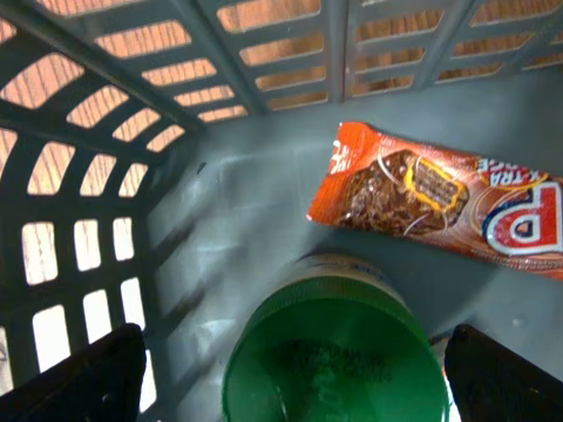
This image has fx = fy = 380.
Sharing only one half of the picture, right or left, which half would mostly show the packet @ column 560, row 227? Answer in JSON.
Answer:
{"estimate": "right"}
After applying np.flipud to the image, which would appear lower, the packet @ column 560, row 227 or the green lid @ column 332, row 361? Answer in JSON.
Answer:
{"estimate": "the packet"}
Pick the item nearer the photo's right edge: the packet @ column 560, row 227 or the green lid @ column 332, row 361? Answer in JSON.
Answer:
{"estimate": "the packet"}
